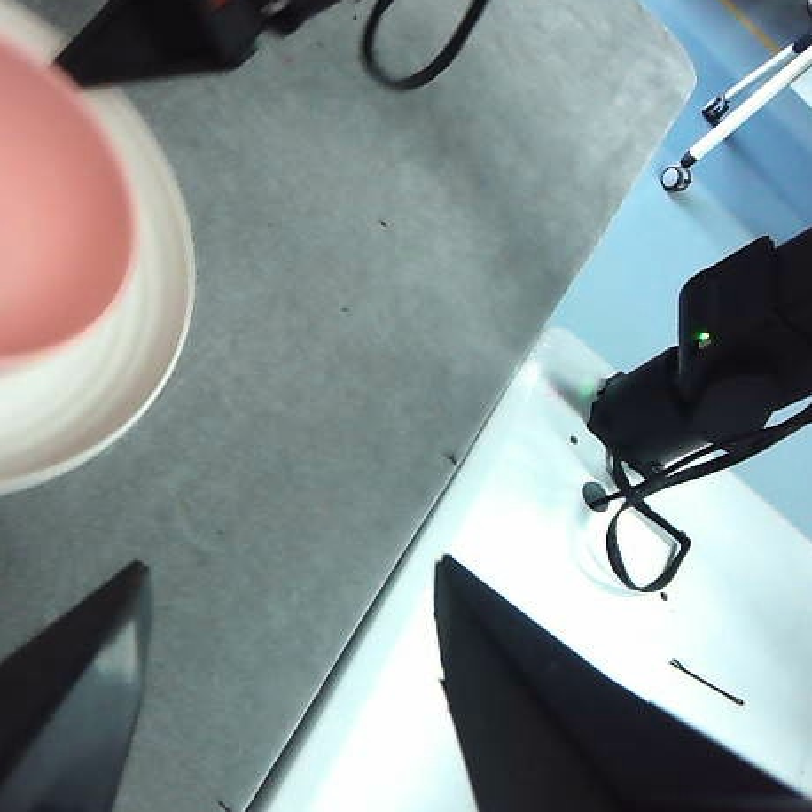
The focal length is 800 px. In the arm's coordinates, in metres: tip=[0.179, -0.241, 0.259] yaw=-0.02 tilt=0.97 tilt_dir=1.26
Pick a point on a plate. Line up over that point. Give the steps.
Plate: at (96, 415)
Going straight down, the gripper lands at: (61, 770)
Offset right in the picture ≈ -0.016 m, ignoring height (the point only appears right of the landing spot because of the viewpoint)
Offset up in the picture ≈ 0.107 m
Picture right, in the arm's axes = (cos(yaw), sin(yaw)) = (cos(-0.02), sin(-0.02)) = (1.000, -0.020)
Picture up, in the arm's axes = (-sin(yaw), cos(yaw)) = (0.020, 1.000)
Move = offset right · picture right + offset up · picture up = -0.016 · (1.000, -0.020) + 0.107 · (0.020, 1.000) = (-0.014, 0.107) m
Goal = tip + move = (0.179, -0.241) + (-0.014, 0.107) = (0.165, -0.134) m
Distance to move = √((-0.014)² + 0.107²) = 0.108 m
Lined up to begin with (within 0.02 m)? 0.108 ≥ 0.02, so no
